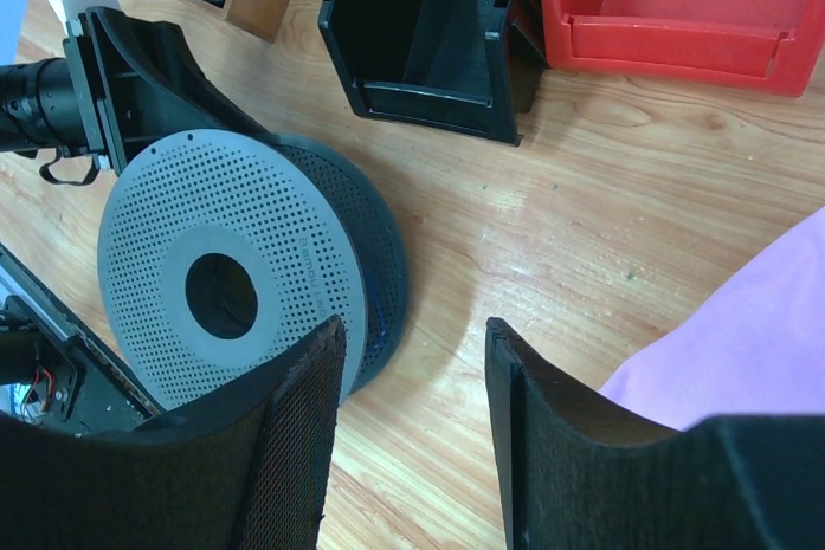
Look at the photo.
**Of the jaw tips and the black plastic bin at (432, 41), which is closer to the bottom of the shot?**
the jaw tips

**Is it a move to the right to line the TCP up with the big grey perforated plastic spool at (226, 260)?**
no

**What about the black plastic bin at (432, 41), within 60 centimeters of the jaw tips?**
yes

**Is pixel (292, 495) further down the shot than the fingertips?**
yes

